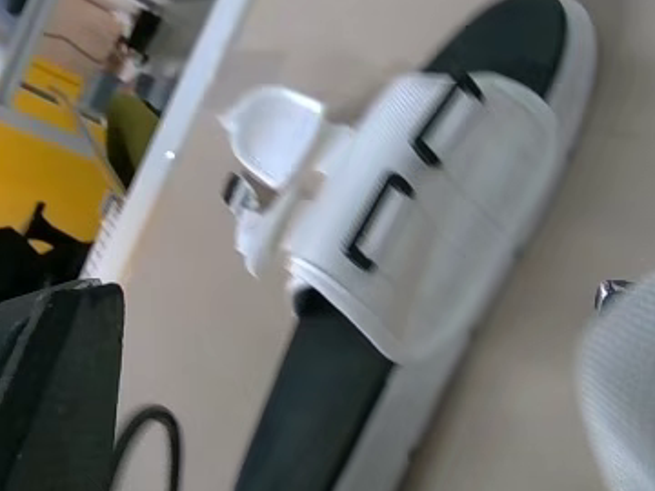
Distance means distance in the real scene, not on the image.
Query: The spot at (312, 459) and the spot at (370, 484): distance? No need to be exact. Tell me briefly.
Result: roughly 2 centimeters
Query: How much distance lies between the spot at (453, 270) and the spot at (42, 310), point to point? No need to be exact. Tell me briefly.
Result: Roughly 18 centimeters in a straight line.
Query: which is deeper the spot at (453, 270) or the spot at (42, 310)
Tell me briefly.
Result: The spot at (453, 270), I'd say.
Query: Guess how far the spot at (141, 215) is from the lens. No need to be exact. Tell me briefly.
Result: I'd say 71 centimeters.
